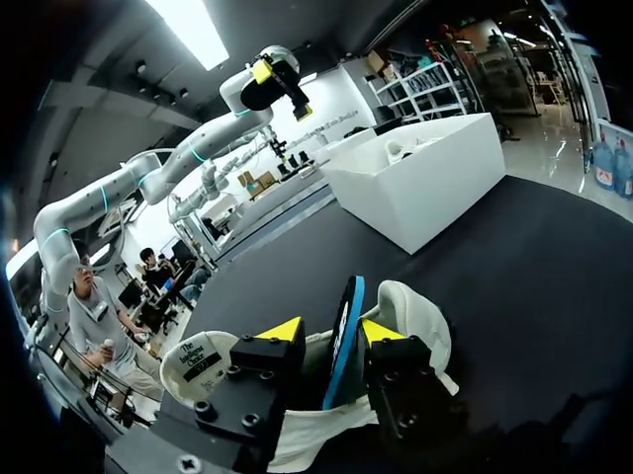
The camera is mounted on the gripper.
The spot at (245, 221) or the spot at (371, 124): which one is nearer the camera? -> The spot at (245, 221).
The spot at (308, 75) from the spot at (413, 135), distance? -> 4.54 m.
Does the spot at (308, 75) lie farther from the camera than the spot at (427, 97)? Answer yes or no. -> Yes.
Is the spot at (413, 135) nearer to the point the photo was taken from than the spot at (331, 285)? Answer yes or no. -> No.
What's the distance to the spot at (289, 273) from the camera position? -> 0.48 m.
